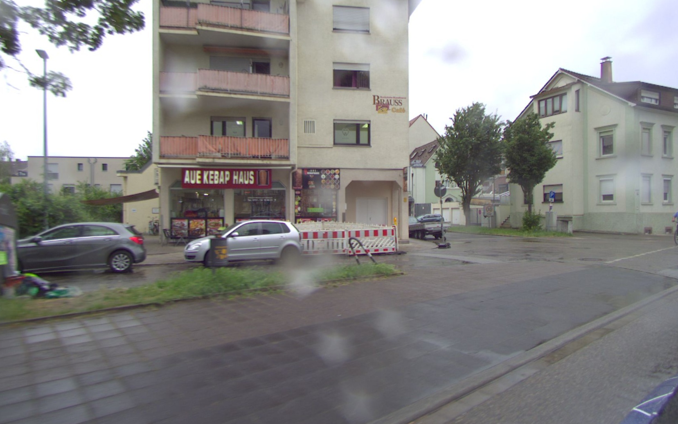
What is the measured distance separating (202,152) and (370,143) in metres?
8.22

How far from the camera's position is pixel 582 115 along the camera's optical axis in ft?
107

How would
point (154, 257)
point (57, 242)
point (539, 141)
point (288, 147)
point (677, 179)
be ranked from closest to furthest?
1. point (57, 242)
2. point (154, 257)
3. point (288, 147)
4. point (539, 141)
5. point (677, 179)

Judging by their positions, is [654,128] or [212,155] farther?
[654,128]

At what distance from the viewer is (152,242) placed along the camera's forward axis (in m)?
18.5

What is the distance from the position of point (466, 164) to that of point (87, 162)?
53185 mm

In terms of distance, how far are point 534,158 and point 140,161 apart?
27853 millimetres

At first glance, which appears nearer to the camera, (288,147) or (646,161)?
(288,147)

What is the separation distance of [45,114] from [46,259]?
21.1ft

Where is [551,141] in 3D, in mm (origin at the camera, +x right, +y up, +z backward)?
(17311, 5542, -34025)

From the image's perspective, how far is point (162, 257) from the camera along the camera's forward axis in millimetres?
14290

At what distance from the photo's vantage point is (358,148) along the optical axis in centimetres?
2041

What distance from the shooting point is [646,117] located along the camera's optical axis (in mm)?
29816

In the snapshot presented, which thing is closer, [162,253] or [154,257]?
[154,257]

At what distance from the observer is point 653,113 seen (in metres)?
30.2

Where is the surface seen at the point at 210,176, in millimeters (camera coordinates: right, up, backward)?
(-6123, 1601, -18999)

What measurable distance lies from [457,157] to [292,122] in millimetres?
22253

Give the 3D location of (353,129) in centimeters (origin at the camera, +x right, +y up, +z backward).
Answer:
(82, 475, -2425)

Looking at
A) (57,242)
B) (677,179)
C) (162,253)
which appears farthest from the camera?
(677,179)

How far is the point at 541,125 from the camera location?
34734 millimetres

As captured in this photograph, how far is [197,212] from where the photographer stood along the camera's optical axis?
2133 centimetres

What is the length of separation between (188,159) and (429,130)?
64.8 metres

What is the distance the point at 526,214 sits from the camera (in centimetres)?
3055
